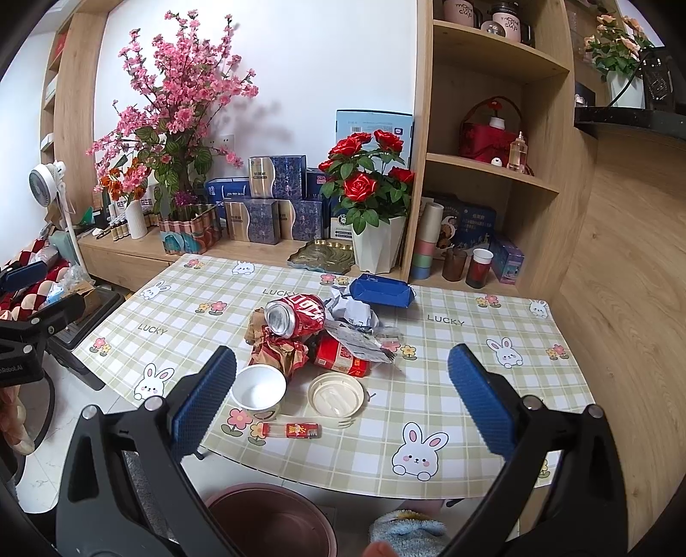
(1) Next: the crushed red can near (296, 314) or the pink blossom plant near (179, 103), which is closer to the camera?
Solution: The crushed red can
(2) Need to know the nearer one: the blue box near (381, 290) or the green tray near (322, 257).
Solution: The blue box
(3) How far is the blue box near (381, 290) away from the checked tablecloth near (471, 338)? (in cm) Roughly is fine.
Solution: 24 cm
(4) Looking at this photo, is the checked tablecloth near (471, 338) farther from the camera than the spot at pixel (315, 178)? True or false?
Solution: False
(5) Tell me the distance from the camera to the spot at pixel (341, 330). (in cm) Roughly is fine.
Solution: 50 cm
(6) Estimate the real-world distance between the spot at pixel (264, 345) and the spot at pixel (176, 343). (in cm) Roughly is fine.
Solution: 23 cm
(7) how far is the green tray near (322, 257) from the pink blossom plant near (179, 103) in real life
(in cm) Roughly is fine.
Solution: 84 cm
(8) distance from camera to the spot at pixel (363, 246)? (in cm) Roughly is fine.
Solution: 77 cm
